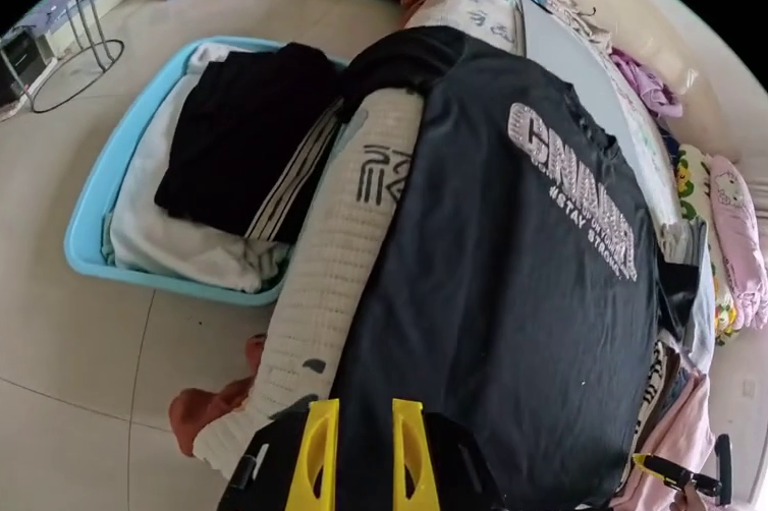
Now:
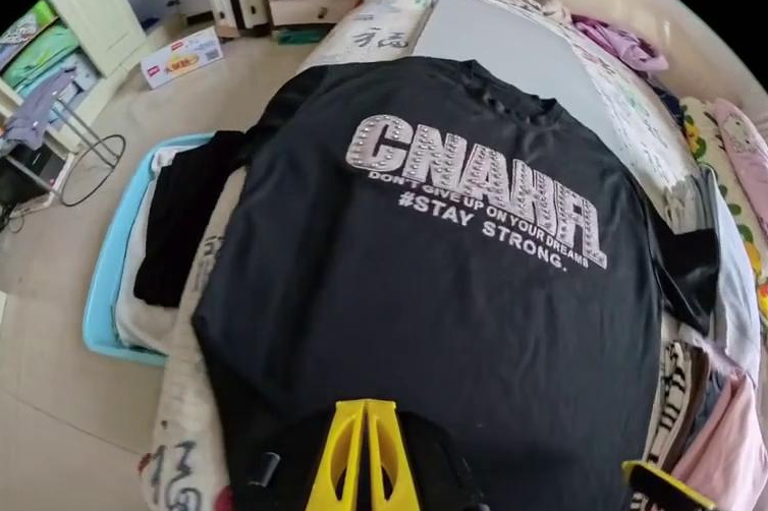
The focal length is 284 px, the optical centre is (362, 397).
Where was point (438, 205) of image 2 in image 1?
[569, 205]
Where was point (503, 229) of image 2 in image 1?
[597, 238]
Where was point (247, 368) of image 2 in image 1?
[449, 310]
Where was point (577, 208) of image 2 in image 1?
[625, 232]
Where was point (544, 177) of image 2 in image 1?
[611, 202]
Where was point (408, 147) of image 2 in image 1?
[548, 146]
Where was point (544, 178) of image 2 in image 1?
[611, 203]
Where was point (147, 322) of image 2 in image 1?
[164, 238]
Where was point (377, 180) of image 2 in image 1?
[537, 167]
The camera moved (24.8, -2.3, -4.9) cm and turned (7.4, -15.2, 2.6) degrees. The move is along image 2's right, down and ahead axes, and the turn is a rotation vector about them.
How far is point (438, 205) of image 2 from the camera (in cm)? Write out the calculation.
Same point in image 1: (569, 205)
Lens distortion: too large to triangulate
Depth by eye ≈ 27.1 cm
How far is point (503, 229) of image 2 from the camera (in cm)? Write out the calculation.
Same point in image 1: (597, 238)
Lens distortion: too large to triangulate
Depth by eye ≈ 27.7 cm
